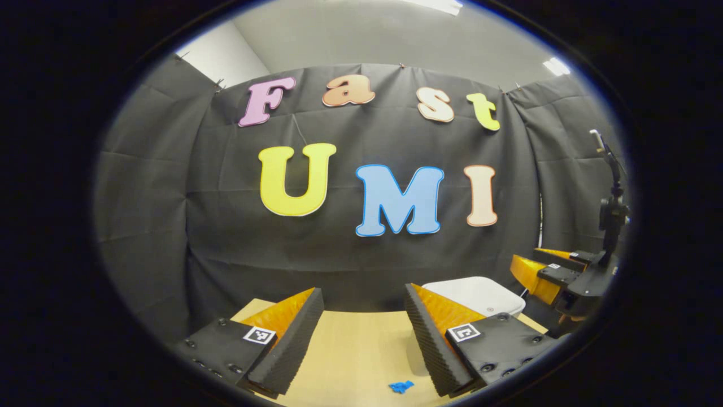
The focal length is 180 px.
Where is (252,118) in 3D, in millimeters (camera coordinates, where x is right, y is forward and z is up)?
(-590, 741, 546)

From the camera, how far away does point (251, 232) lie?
2.413 feet

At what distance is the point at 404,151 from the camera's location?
2.521 ft

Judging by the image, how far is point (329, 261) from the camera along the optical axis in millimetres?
764

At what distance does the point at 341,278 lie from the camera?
0.766 m

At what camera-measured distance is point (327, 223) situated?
0.762m

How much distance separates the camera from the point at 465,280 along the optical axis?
0.422 metres

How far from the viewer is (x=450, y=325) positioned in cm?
7.1

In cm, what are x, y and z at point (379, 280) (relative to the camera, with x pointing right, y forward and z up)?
(8.8, 77.0, -38.2)

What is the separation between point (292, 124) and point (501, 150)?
3.779 ft

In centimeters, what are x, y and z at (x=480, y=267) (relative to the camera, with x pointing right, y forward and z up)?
(65.2, 77.3, -37.3)

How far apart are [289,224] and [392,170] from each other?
1.733ft

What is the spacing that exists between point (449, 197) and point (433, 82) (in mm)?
783

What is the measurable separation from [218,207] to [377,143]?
871 millimetres

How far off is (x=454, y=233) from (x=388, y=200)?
37.0 centimetres

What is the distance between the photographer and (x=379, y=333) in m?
0.530

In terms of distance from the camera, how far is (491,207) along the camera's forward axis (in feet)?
2.533

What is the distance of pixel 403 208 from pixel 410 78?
0.851 metres
